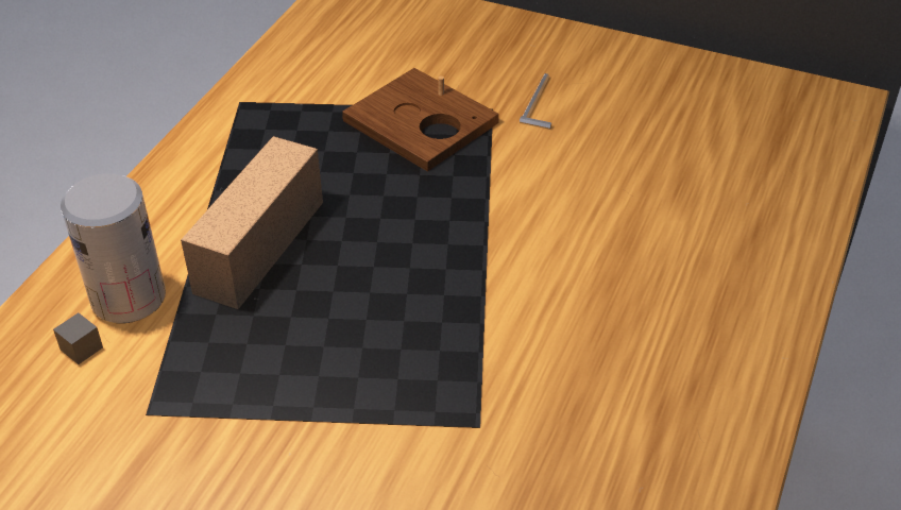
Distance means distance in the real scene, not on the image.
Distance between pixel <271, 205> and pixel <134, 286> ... 13.7 cm
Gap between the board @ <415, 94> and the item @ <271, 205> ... 10.3 cm
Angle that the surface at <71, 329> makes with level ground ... 0°
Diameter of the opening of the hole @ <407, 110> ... 2.8 cm
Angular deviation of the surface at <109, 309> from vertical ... 0°
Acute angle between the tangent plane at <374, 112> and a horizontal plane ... 0°
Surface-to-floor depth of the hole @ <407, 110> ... 0.3 cm
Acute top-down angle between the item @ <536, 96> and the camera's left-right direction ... 70°
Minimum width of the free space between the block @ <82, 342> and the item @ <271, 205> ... 9.1 cm
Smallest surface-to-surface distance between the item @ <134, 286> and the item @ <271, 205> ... 2.3 cm
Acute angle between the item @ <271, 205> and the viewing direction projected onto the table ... 24°
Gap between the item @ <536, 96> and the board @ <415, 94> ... 2.2 cm
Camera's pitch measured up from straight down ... 46°
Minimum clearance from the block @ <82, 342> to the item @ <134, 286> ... 1.7 cm
